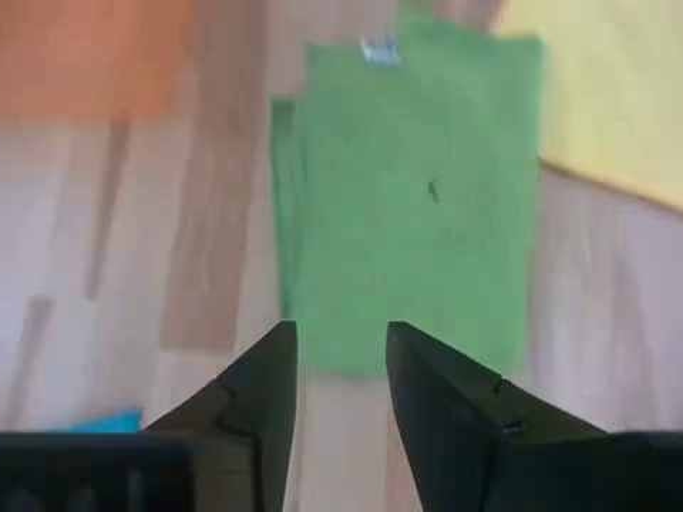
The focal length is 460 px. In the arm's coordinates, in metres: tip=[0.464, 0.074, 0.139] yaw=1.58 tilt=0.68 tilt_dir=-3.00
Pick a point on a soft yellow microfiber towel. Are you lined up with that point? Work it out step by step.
Soft yellow microfiber towel: pixel (645, 128)
Going straight down, the gripper lands at: (346, 375)
Gap right in the picture ≈ 0.179 m
Gap up in the picture ≈ 0.138 m
Picture right, in the arm's axes = (cos(yaw), sin(yaw)) = (cos(1.58), sin(1.58)) = (-0.009, 1.000)
Picture up, in the arm's axes = (-sin(yaw), cos(yaw)) = (-1.000, -0.009)
Move = gap right · picture right + gap up · picture up = 0.179 · (-0.009, 1.000) + 0.138 · (-1.000, -0.009) = (-0.140, 0.178) m
Target = tip + move = (0.464, 0.074) + (-0.140, 0.178) = (0.324, 0.252) m
Length of the move = √((-0.140)² + 0.178²) = 0.226 m
Lined up (within 0.02 m)? 0.226 ≥ 0.02, so no
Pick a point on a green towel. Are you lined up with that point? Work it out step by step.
Green towel: pixel (404, 140)
Going straight down, the gripper lands at: (346, 375)
Gap right in the picture ≈ 0.040 m
Gap up in the picture ≈ 0.143 m
Picture right, in the arm's axes = (cos(yaw), sin(yaw)) = (cos(1.58), sin(1.58)) = (-0.009, 1.000)
Picture up, in the arm's axes = (-sin(yaw), cos(yaw)) = (-1.000, -0.009)
Move = gap right · picture right + gap up · picture up = 0.040 · (-0.009, 1.000) + 0.143 · (-1.000, -0.009) = (-0.143, 0.039) m
Target = tip + move = (0.464, 0.074) + (-0.143, 0.039) = (0.321, 0.113) m
Length of the move = √((-0.143)² + 0.039²) = 0.148 m
Lined up (within 0.02 m)? 0.148 ≥ 0.02, so no
